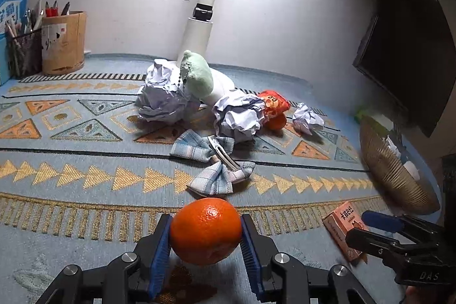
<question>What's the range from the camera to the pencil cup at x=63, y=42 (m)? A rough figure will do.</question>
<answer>Its depth is about 0.24 m.</answer>
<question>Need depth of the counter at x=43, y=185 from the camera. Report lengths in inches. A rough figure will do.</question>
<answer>About 5 in from the camera.</answer>
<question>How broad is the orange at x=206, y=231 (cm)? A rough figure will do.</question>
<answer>Roughly 4 cm.</answer>
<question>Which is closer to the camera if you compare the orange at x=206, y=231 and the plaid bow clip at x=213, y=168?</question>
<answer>the orange</answer>
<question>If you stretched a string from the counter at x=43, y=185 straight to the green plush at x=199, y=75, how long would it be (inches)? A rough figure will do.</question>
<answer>It comes to 7 in.</answer>
